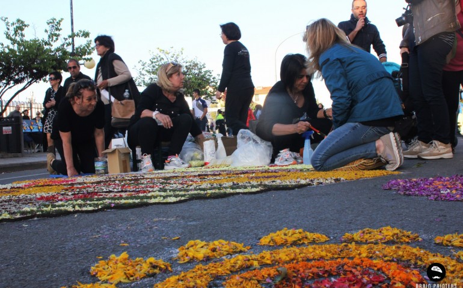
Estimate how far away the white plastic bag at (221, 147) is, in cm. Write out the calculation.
Endpoints: (219, 133), (221, 159)
True span ≈ 37.3 cm
Apparent span = sqrt((221 - 219)^2 + (159 - 133)^2) = 26 px
Focal length ≈ 510 px
Depth = focal length * true span / apparent span = 510 * 37.3 / 26 = 731.7 cm
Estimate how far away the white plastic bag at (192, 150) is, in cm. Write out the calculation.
Endpoints: (179, 155), (203, 155)
True span ≈ 33.2 cm
Apparent span = 203 - 179 = 24 px
Depth = focal length * true span / apparent span = 510 * 33.2 / 24 = 705.5 cm
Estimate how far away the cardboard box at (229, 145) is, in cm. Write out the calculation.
Endpoints: (228, 136), (228, 155)
True span ≈ 27.3 cm
Apparent span = 155 - 136 = 19 px
Depth = focal length * true span / apparent span = 510 * 27.3 / 19 = 732.8 cm
